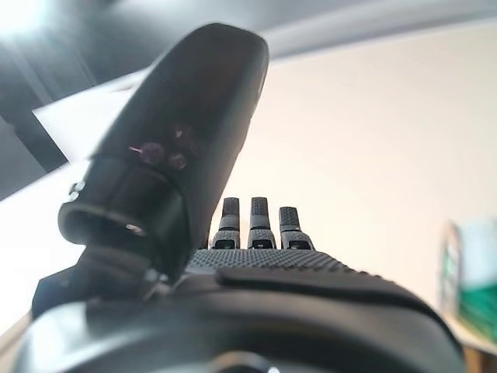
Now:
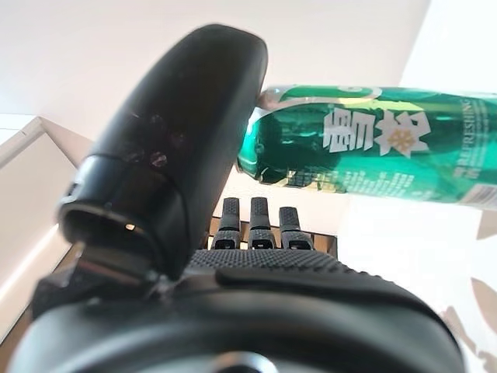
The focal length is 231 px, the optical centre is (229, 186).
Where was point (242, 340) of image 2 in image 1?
on the gripper
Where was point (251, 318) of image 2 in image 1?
on the gripper
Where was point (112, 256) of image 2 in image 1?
on the gripper
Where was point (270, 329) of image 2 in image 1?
on the gripper
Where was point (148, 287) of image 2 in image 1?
on the gripper
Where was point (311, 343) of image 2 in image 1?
on the gripper
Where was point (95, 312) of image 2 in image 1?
on the gripper
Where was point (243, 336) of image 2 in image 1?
on the gripper
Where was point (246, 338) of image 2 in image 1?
on the gripper
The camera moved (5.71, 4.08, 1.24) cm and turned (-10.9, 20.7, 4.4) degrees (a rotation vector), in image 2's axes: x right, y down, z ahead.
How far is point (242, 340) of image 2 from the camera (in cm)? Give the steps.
In image 1: it moves with the camera, so can't triangulate
Estimated depth ~ 4.5 cm
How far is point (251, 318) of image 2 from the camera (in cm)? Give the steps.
In image 1: it moves with the camera, so can't triangulate
Estimated depth ~ 4.7 cm
